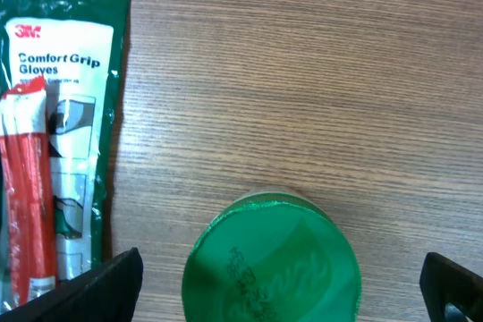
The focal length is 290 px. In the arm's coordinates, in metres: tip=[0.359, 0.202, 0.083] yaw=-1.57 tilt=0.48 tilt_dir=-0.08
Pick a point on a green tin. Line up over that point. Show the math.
Green tin: pixel (273, 271)
Spot straight below the gripper: (280, 264)
Offset right in the picture: about -0.003 m
Offset up in the picture: about -0.002 m
Picture right, in the arm's axes = (cos(yaw), sin(yaw)) = (cos(-1.57), sin(-1.57)) = (0.001, -1.000)
Picture up, in the arm's axes = (-sin(yaw), cos(yaw)) = (1.000, 0.001)
Move = offset right * picture right + offset up * picture up = -0.003 * (0.001, -1.000) + (-0.002) * (1.000, 0.001) = (-0.002, 0.003) m
Goal = tip + move = (0.359, 0.202) + (-0.002, 0.003) = (0.357, 0.205) m
Distance to move = sqrt((-0.002)^2 + 0.003^2) = 0.004 m
Lined up before moving (within 0.02 m)? 0.004 < 0.02, so yes
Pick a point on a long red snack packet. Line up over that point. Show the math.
Long red snack packet: pixel (22, 134)
Spot straight below the gripper: (280, 264)
Offset right in the picture: about -0.146 m
Offset up in the picture: about 0.051 m
Picture right, in the arm's axes = (cos(yaw), sin(yaw)) = (cos(-1.57), sin(-1.57)) = (0.001, -1.000)
Picture up, in the arm's axes = (-sin(yaw), cos(yaw)) = (1.000, 0.001)
Move = offset right * picture right + offset up * picture up = -0.146 * (0.001, -1.000) + 0.051 * (1.000, 0.001) = (0.051, 0.146) m
Goal = tip + move = (0.359, 0.202) + (0.051, 0.146) = (0.410, 0.348) m
Distance to move = sqrt(0.051^2 + 0.146^2) = 0.155 m
Lined up before moving (within 0.02 m)? 0.155 >= 0.02, so no
